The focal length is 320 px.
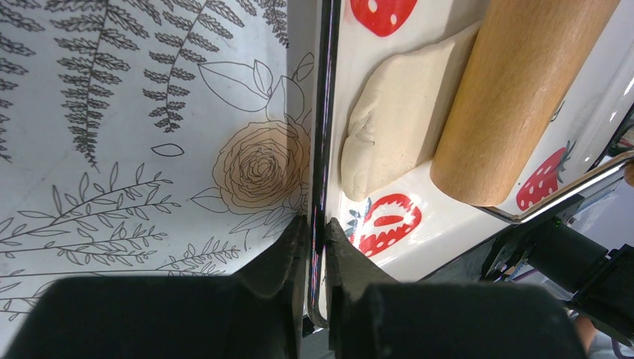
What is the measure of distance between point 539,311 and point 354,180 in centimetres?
11.1

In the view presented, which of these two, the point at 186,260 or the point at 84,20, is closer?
the point at 84,20

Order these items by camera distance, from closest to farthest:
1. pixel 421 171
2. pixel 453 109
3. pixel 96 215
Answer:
pixel 96 215 → pixel 453 109 → pixel 421 171

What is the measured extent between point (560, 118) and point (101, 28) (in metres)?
0.302

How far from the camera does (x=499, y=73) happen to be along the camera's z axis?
0.432 feet

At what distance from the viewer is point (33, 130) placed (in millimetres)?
79

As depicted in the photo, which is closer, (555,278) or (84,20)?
(84,20)

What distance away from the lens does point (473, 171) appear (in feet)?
0.512

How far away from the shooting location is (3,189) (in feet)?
0.270

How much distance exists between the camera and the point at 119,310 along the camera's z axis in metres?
0.032

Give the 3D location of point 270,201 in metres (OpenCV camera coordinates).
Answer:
(-0.020, 0.008, 0.135)

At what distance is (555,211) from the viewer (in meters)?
0.386

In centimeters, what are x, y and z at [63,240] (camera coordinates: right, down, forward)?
(-7.8, 1.8, 9.7)

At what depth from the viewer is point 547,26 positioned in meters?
0.117

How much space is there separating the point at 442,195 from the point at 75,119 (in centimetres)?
19.3

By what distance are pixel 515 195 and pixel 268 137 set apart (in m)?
0.257

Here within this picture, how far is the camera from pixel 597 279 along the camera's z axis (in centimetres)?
31.8

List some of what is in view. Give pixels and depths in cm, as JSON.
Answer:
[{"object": "floral tablecloth", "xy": [149, 113], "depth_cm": 9.2}]
